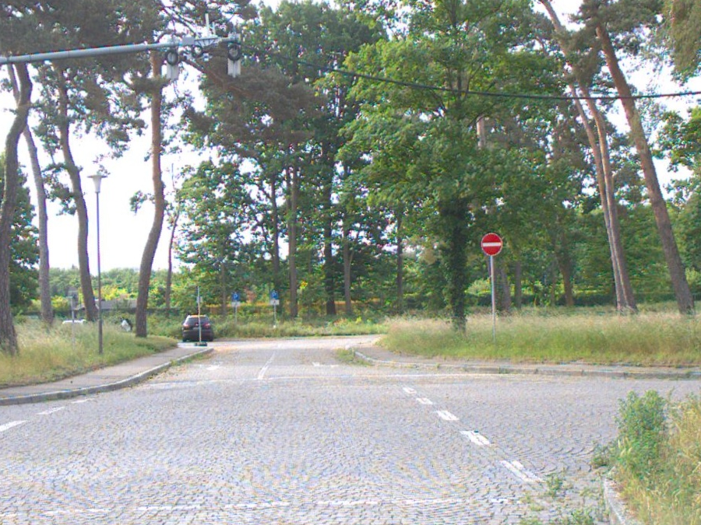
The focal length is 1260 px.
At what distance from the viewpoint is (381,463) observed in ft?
40.2

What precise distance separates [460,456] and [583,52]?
30851 mm

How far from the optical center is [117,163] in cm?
6021

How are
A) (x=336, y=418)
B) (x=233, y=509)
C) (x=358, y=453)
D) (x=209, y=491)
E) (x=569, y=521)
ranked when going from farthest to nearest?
(x=336, y=418)
(x=358, y=453)
(x=209, y=491)
(x=233, y=509)
(x=569, y=521)

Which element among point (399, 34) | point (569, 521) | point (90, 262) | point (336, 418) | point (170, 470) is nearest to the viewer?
point (569, 521)

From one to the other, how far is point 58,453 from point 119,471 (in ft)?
6.92

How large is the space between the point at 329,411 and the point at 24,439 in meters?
4.83

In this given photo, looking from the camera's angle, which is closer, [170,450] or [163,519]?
[163,519]

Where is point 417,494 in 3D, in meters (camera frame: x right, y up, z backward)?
(0.55, -1.81, -10.24)

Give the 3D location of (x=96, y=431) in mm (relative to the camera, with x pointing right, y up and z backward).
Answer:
(-3357, -2130, -16500)

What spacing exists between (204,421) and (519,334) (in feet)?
58.0

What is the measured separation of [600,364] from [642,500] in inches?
873

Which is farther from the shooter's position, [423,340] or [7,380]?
[423,340]

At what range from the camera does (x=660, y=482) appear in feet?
28.2

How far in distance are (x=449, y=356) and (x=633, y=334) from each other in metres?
6.90

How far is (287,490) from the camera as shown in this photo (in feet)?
34.6

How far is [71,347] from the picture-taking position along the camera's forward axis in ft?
117

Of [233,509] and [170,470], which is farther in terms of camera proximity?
[170,470]

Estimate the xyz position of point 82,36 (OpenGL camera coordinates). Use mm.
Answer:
(-6595, 5306, -31021)

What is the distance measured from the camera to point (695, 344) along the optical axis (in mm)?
29752

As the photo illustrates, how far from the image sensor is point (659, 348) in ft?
99.0

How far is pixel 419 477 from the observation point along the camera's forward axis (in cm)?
1124

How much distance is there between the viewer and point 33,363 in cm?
3109
